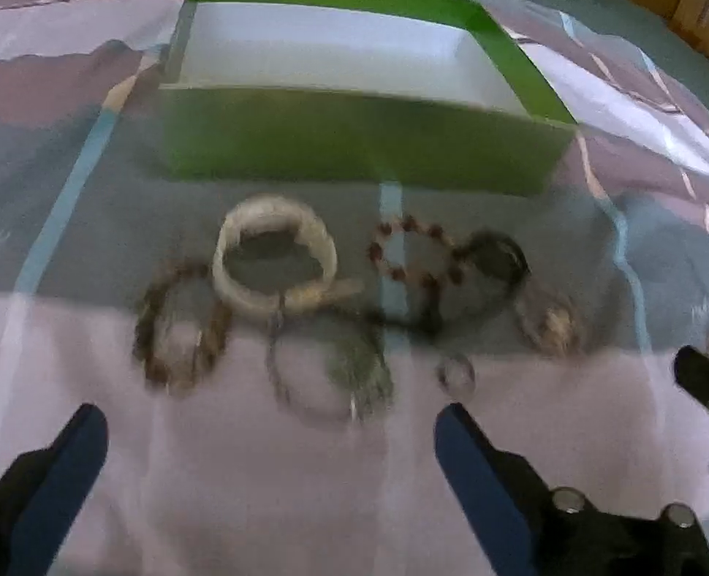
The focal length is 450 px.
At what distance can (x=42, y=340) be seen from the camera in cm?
18.9

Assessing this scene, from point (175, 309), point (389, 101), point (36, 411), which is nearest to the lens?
point (36, 411)

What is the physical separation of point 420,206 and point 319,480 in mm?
184

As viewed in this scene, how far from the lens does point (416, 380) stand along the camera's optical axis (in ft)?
0.753

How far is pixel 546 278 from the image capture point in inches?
11.36

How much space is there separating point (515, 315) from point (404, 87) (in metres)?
0.221

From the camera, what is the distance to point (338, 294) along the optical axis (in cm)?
24.5

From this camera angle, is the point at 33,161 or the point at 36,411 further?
the point at 33,161

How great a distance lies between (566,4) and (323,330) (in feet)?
3.023

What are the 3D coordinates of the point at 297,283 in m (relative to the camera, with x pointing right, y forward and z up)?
(-0.031, 0.243, 0.002)

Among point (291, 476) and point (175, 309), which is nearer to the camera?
point (291, 476)

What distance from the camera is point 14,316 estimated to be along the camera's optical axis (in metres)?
0.190

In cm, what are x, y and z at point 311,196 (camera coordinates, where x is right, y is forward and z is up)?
(-2.6, 27.8, 5.7)

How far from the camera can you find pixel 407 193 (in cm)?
29.8

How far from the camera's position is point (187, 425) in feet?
0.621

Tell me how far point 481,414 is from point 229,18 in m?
0.373

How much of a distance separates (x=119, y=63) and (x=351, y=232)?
25.7 cm

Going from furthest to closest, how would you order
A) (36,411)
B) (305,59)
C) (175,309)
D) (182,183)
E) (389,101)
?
(305,59) → (182,183) → (389,101) → (175,309) → (36,411)

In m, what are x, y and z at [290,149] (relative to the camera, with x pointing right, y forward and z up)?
(-0.037, 0.259, 0.083)

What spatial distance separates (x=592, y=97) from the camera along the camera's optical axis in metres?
0.470

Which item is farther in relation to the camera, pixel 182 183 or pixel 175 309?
pixel 182 183

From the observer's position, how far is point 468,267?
27.7 centimetres

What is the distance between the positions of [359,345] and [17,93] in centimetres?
34.8
